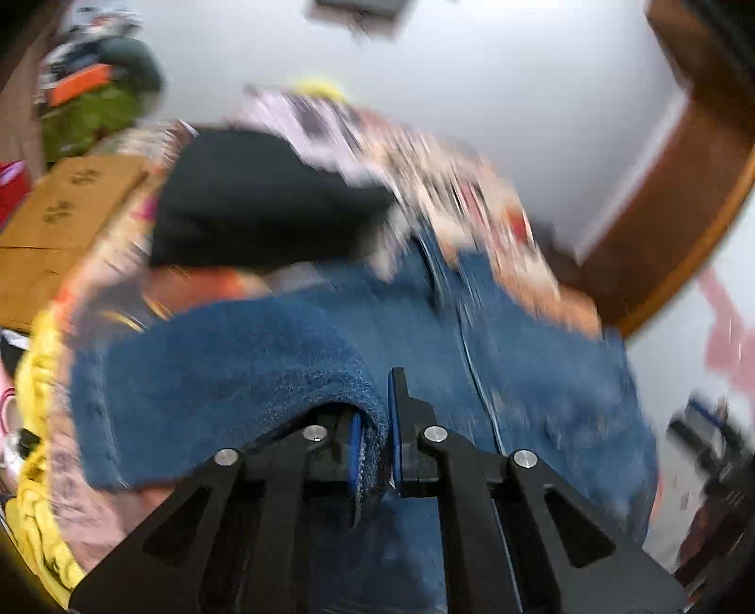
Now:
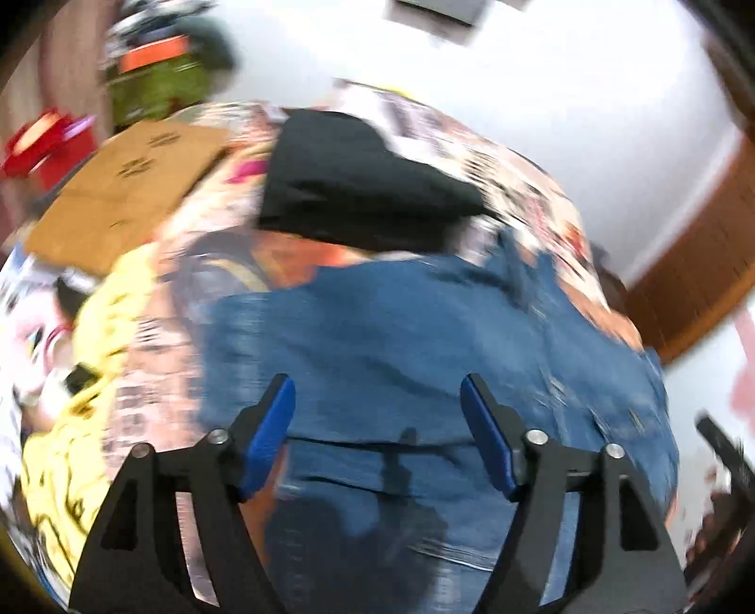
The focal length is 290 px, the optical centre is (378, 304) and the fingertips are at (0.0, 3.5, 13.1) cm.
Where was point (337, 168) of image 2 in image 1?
[225, 193]
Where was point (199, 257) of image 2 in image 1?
[97, 312]
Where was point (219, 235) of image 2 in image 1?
[116, 284]
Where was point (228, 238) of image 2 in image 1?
[123, 286]
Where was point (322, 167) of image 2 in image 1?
[211, 195]
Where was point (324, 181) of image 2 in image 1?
[211, 210]
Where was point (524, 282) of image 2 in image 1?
[446, 284]
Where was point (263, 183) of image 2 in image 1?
[154, 222]
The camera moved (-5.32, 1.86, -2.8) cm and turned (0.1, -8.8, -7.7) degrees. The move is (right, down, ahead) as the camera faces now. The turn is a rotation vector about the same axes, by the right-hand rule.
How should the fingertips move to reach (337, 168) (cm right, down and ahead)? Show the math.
Same point in image 1: (225, 193)
Lens distortion: too large to triangulate
Estimated depth ~ 25.9 cm
Right of the camera ~ -4.0 cm
Down from the camera ~ -13.3 cm
Offset = (right, down, depth) - fingertips = (-4.0, -13.3, 25.9) - (0.0, 3.5, 13.1) = (-4.0, -16.8, 12.8) cm
Between the fingers? no
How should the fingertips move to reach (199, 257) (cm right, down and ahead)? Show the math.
Same point in image 1: (97, 312)
Lens distortion: too large to triangulate
Estimated depth ~ 22.1 cm
Right of the camera ~ -15.9 cm
Down from the camera ~ -4.2 cm
Offset = (right, down, depth) - fingertips = (-15.9, -4.2, 22.1) - (0.0, 3.5, 13.1) = (-15.9, -7.7, 9.0) cm
Between the fingers? no
